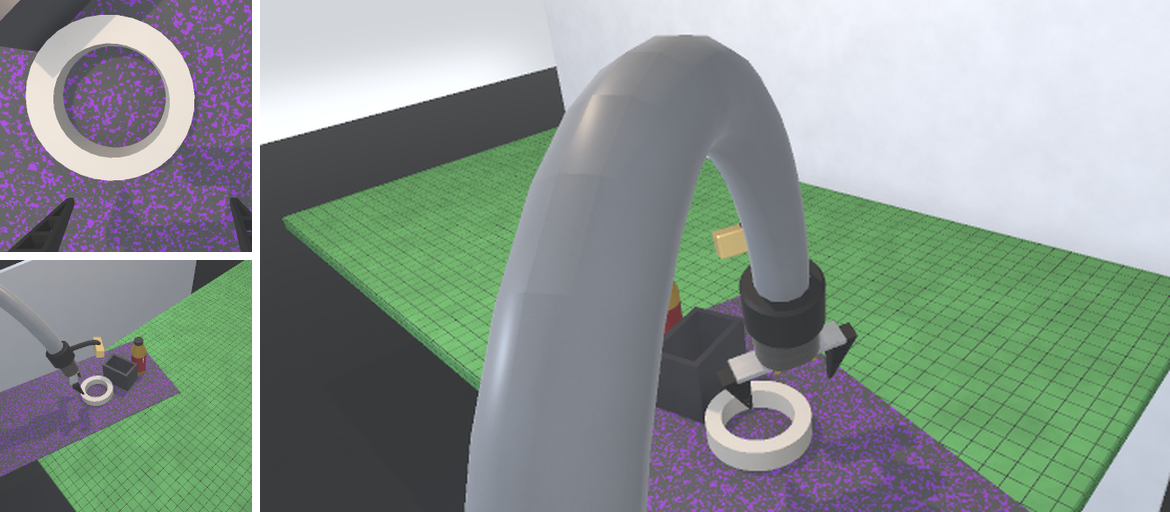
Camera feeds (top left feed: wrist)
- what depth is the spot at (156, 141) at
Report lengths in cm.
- That's 18.3 cm.
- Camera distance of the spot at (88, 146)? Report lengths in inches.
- Roughly 7.7 in from the viewpoint.
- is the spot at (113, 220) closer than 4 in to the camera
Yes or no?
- No.
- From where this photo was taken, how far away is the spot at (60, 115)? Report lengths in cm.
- Roughly 19.2 cm from the viewpoint.
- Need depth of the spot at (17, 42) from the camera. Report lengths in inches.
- That's 6.0 in.
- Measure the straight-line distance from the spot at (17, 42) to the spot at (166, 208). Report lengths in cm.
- ~16.2 cm
